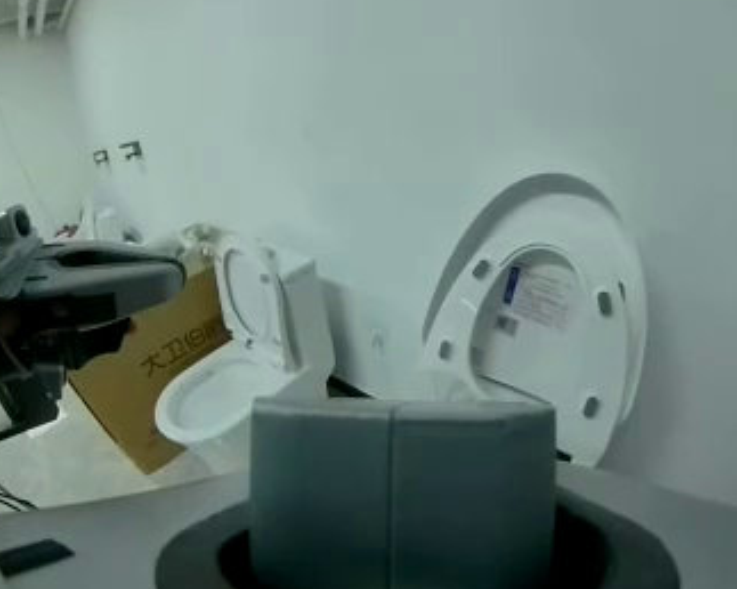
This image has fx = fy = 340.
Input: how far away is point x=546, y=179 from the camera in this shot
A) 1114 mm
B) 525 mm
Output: B) 525 mm
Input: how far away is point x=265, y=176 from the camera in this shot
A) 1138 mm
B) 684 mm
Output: A) 1138 mm
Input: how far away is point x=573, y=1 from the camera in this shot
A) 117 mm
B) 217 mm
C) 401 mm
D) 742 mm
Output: C) 401 mm
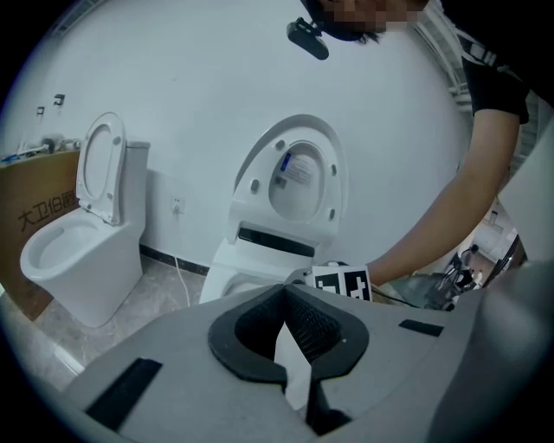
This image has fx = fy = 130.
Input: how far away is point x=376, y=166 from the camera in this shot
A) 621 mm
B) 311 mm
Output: A) 621 mm
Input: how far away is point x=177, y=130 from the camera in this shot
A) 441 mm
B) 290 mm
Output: A) 441 mm
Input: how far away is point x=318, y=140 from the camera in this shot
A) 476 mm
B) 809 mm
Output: A) 476 mm
